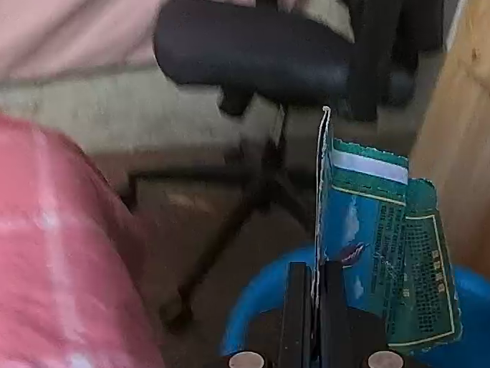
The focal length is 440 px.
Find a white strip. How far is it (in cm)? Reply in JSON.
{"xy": [351, 162], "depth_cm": 13.9}
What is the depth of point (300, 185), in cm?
104.7
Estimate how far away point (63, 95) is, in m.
1.066
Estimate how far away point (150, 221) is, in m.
1.019
